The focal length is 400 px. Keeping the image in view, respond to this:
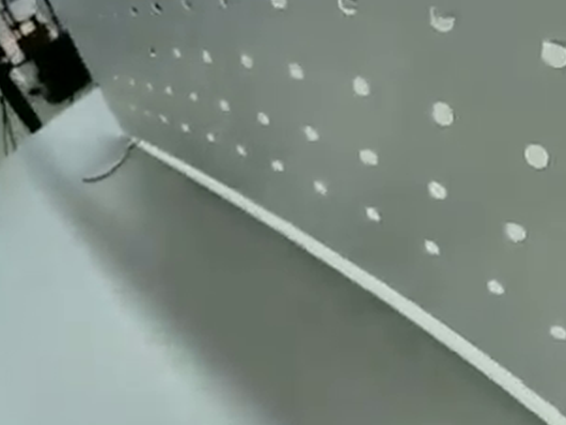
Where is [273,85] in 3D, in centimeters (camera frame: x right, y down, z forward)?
(-0.3, -4.7, 14.0)

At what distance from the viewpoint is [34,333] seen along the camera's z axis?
20.3 cm

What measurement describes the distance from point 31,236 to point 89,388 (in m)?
0.172

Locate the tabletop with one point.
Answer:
(23, 405)

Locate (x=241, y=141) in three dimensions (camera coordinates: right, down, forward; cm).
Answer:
(-1.9, -3.4, 18.8)

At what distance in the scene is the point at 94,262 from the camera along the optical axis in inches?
9.25

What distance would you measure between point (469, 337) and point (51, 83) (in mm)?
4087

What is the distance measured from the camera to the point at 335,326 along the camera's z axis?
0.169 metres

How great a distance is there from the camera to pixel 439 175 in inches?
4.28

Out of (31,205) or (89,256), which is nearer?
(89,256)

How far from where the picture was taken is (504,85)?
0.247 ft

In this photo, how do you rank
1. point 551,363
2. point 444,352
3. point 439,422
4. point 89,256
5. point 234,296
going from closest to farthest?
1. point 551,363
2. point 439,422
3. point 444,352
4. point 234,296
5. point 89,256

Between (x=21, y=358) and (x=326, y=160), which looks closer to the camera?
(x=326, y=160)

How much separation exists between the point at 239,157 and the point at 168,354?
0.103 metres

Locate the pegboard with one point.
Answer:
(548, 121)

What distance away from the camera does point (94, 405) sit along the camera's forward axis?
0.530ft

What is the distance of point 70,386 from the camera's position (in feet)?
0.564

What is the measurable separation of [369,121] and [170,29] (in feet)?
0.340

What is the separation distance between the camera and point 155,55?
191 millimetres
